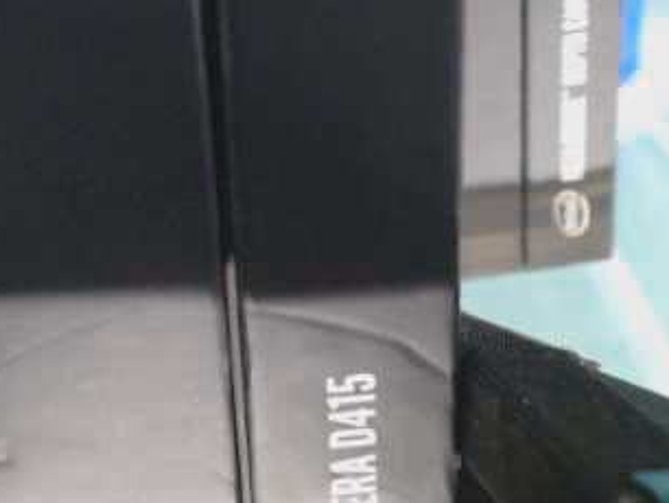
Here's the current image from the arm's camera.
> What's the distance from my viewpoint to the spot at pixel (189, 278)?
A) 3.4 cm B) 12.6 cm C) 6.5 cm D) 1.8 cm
B
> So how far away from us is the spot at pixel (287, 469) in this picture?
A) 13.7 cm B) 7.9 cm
A
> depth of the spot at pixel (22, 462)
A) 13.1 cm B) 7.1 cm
A
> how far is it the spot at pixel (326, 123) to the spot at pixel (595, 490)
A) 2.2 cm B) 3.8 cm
B
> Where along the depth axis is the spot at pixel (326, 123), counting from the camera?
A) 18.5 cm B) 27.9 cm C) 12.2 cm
C
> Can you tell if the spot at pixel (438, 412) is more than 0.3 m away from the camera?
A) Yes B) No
B
